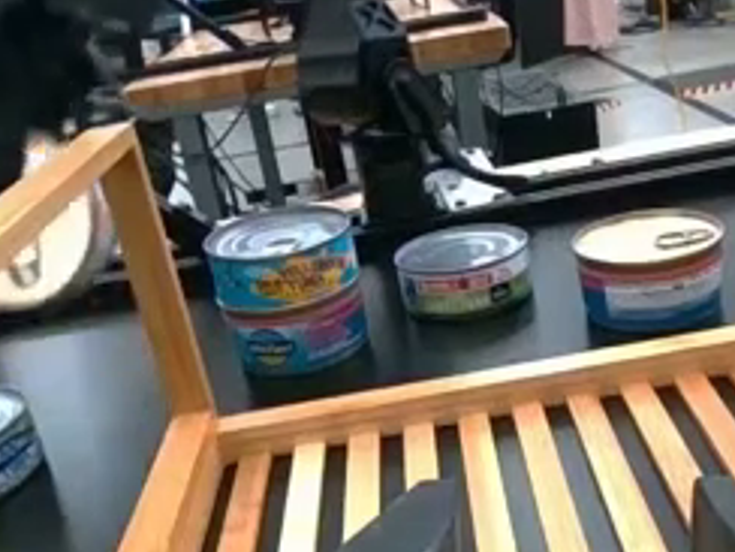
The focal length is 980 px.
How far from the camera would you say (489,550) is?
1.238 ft

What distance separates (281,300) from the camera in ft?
1.837

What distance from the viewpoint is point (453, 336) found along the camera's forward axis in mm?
588

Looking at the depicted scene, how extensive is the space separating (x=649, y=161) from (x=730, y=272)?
0.745ft

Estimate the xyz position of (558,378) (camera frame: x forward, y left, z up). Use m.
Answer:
(0.481, -0.097, -0.052)

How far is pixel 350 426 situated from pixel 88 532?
0.131 metres

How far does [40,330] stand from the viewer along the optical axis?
2.408ft

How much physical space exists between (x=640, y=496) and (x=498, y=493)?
0.200 feet

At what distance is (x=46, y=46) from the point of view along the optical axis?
50.6 centimetres

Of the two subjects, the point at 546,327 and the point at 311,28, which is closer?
the point at 546,327

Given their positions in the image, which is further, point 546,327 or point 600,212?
point 600,212

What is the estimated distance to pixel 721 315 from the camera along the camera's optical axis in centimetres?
55.3

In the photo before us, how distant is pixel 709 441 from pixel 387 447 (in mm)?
153

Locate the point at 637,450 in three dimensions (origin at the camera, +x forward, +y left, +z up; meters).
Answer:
(0.428, -0.123, -0.079)

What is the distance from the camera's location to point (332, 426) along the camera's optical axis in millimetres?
487

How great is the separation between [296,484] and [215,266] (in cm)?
16.7

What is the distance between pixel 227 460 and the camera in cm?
48.8

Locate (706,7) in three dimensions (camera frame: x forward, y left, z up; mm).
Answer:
(4374, -1537, 1206)

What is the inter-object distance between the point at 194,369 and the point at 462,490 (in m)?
0.144

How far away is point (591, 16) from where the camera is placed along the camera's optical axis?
13.729 feet
